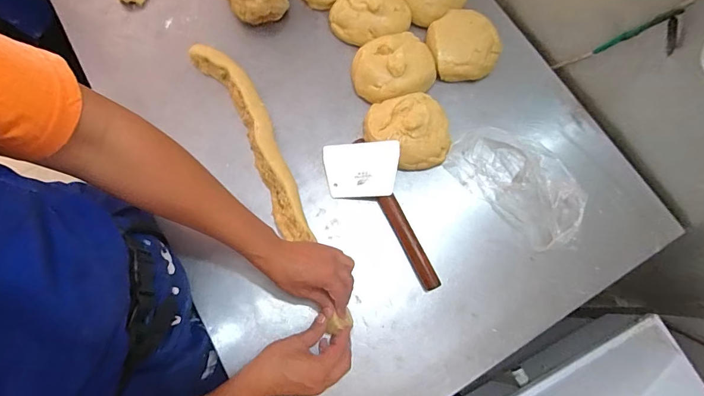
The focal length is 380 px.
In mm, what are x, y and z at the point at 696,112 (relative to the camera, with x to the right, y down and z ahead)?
(534, -134, 609)

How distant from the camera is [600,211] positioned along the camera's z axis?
68.4cm

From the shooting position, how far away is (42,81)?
0.982 feet

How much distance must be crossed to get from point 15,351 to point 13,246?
0.238 ft

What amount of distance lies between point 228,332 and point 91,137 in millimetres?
358

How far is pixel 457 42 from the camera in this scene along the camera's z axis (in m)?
0.700

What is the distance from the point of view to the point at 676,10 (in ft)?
1.739

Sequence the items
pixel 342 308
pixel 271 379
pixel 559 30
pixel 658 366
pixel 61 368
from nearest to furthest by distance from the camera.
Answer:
pixel 61 368 < pixel 271 379 < pixel 342 308 < pixel 658 366 < pixel 559 30

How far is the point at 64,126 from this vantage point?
32.1 cm

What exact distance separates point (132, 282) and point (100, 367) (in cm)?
8.6

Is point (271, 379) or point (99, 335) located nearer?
point (99, 335)

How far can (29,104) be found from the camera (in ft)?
0.951

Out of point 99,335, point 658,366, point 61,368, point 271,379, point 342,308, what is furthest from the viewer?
point 658,366

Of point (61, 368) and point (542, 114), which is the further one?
point (542, 114)

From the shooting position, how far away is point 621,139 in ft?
2.372

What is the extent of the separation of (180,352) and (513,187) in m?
0.568

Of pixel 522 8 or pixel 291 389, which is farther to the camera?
pixel 522 8

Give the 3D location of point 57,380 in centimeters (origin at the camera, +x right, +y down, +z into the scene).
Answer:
(-23.2, 14.4, 29.2)

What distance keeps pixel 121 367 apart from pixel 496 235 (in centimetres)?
57.0

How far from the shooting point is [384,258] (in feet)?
2.069

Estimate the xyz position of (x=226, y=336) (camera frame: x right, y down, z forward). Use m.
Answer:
(-0.196, 0.216, 0.585)

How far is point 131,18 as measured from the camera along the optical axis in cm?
71.0

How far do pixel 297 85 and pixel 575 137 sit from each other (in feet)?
1.728
